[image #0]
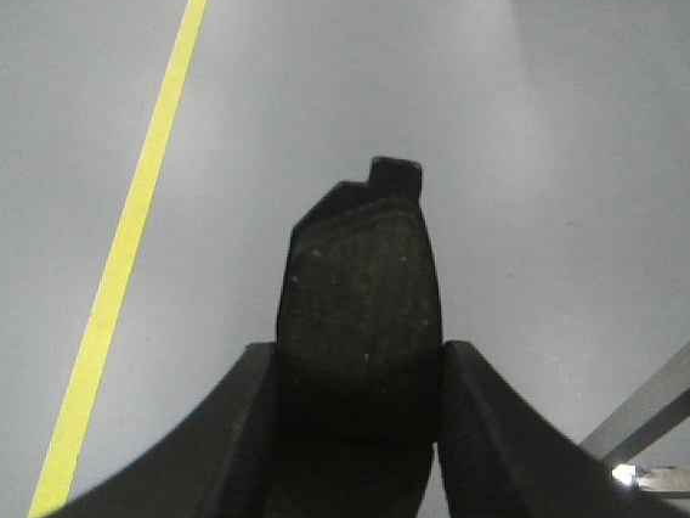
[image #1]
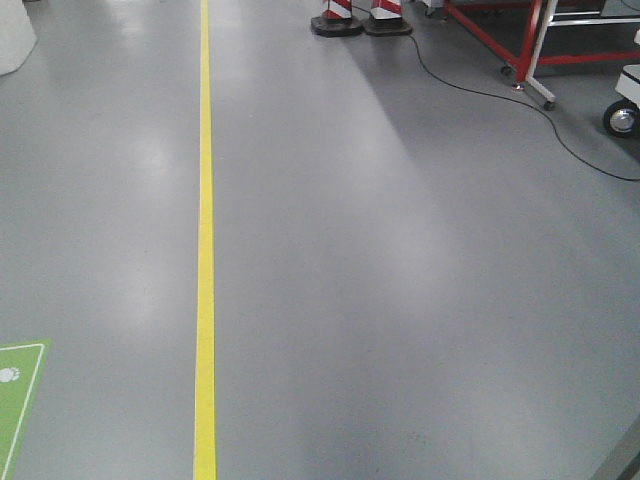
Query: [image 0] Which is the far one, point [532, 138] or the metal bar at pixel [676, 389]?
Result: Point [532, 138].
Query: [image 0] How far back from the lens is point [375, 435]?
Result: 0.13 m.
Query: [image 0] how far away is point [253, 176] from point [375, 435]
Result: 1.31 m.
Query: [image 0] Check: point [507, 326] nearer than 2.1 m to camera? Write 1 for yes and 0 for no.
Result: 1
